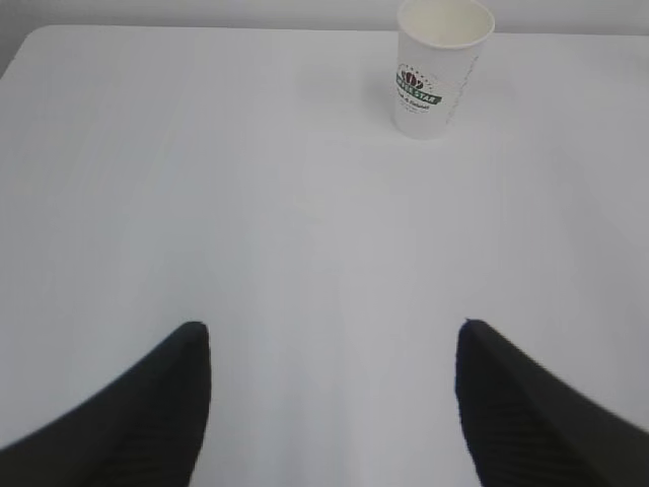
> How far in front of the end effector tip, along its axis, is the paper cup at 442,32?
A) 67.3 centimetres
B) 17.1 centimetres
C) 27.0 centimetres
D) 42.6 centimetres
D
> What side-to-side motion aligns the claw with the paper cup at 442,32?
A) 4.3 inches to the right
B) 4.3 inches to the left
A
